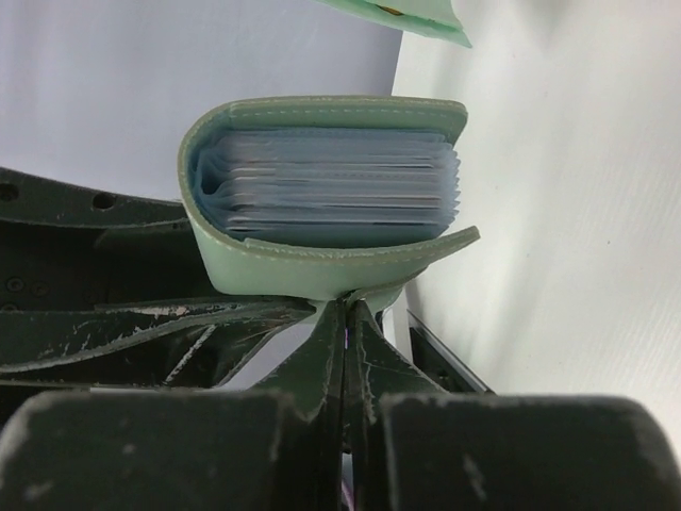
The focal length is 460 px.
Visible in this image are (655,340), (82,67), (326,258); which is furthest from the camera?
(82,67)

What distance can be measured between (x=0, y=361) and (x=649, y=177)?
0.35m

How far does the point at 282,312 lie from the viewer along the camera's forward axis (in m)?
0.16

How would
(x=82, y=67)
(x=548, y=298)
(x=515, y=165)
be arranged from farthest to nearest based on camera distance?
(x=82, y=67)
(x=515, y=165)
(x=548, y=298)

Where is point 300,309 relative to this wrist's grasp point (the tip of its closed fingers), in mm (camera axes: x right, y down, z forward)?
(-15, 1, 4)

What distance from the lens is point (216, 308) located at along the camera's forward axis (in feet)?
0.52

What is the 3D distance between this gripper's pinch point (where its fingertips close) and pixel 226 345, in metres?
0.07

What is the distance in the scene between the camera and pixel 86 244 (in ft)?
0.62

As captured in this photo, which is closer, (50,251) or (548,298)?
(50,251)

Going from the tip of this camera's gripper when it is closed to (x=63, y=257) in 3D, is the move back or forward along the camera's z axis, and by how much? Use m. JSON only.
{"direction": "forward", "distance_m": 0.035}

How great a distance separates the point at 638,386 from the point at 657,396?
0.041ft

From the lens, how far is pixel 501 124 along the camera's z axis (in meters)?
0.42

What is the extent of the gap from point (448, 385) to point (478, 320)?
7.3 cm

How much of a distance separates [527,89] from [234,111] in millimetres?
357

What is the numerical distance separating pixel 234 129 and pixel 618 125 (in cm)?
30.2

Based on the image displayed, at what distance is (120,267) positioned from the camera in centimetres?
19.5

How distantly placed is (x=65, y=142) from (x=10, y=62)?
9.5 cm

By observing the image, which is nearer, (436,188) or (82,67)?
(436,188)

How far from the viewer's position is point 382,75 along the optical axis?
651 mm

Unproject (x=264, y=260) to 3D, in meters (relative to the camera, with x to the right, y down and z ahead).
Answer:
(-0.018, 0.001, 0.109)

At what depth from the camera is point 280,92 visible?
24.32 inches

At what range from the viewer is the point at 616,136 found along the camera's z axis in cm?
31.2

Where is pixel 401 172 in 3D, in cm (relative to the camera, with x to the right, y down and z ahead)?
(1.5, -2.0, 11.3)

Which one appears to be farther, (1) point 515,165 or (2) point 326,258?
(1) point 515,165

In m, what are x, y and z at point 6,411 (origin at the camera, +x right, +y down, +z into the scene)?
(-0.180, 0.084, 0.251)

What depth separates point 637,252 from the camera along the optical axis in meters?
0.29

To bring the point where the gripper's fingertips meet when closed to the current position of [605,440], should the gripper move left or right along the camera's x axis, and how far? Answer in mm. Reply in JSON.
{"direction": "right", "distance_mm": 16}
